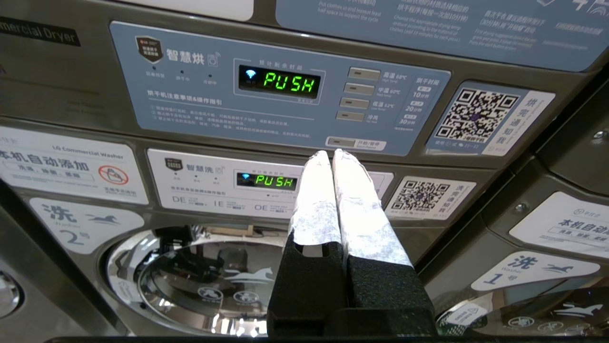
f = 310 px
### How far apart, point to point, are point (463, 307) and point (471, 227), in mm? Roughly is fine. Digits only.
244

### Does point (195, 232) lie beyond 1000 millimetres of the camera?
no

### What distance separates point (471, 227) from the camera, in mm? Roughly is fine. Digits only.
520

